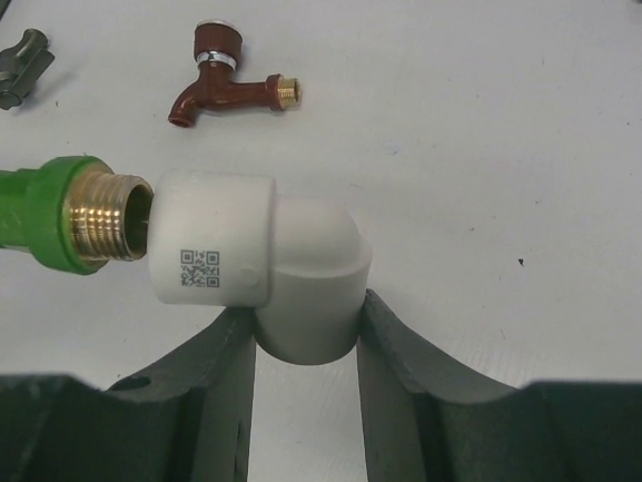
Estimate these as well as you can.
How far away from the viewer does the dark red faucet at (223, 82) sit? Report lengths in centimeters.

about 33.8 cm

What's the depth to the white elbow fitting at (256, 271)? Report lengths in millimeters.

about 108 mm

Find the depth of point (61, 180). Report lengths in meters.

about 0.109 m

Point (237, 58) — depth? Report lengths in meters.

about 0.350 m

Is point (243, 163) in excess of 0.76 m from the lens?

no

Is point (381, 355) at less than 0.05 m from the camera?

no

